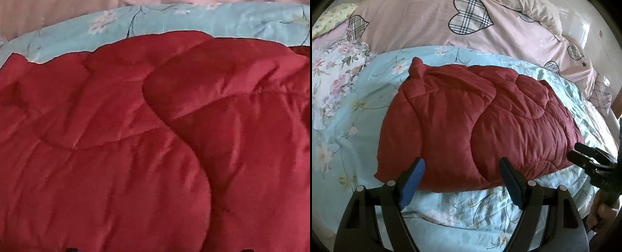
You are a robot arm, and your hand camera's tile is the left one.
**Question:** i need the depth for pixel (35, 88)
**Answer:** 28.7 cm.

**Question:** Is pixel (185, 10) nearer the camera than pixel (243, 157) is?
**Answer:** No.

**Question:** Check which of pixel (150, 97) and pixel (179, 12) is farther from the camera.
**Answer:** Pixel (179, 12).

**Question:** Please tell me the depth of pixel (79, 20) as seen from the camera.
**Answer:** 59.0 cm.

**Question:** What's the depth to pixel (95, 145)?
**Answer:** 20.4 cm.

**Question:** how far away is pixel (179, 12) from pixel (35, 88)
**Answer:** 33.5 cm.

